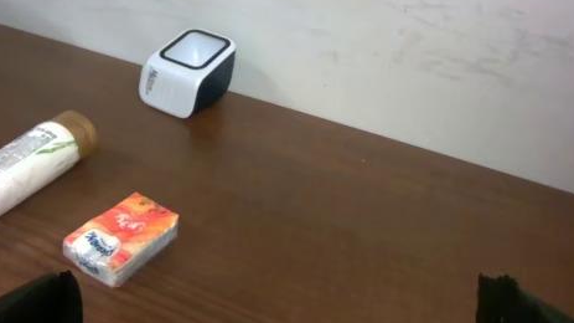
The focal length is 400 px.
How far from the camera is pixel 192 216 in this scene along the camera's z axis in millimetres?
369

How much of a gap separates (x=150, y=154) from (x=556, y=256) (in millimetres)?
454

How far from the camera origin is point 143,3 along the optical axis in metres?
0.61

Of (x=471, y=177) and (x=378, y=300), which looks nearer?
(x=378, y=300)

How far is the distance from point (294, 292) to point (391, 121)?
363 mm

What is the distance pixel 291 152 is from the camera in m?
0.52

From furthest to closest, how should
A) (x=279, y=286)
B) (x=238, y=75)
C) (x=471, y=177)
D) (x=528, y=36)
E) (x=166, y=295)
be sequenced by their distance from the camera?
(x=238, y=75), (x=471, y=177), (x=528, y=36), (x=279, y=286), (x=166, y=295)

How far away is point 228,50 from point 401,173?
0.28 m

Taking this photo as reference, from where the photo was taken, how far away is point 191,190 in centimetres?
40.2

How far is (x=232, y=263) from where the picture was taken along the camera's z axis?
33.0 cm

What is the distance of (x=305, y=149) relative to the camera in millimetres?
530

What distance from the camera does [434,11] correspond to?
0.52 metres

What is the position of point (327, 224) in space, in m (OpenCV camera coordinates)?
(0.040, 0.062, 0.404)

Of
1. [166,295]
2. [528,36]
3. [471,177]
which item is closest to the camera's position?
[166,295]

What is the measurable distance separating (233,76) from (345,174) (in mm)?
257

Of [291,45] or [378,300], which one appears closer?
[378,300]

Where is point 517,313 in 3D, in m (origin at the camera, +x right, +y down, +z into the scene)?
(0.045, 0.030, 0.081)

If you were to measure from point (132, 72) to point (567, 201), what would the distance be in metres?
0.66

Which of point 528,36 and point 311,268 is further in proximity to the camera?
point 528,36

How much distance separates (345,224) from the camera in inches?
16.16

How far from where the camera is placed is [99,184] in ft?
1.24

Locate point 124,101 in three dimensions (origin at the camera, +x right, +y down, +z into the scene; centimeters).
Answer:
(-22.1, -8.2, 53.5)

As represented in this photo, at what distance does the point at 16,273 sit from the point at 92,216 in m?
0.08
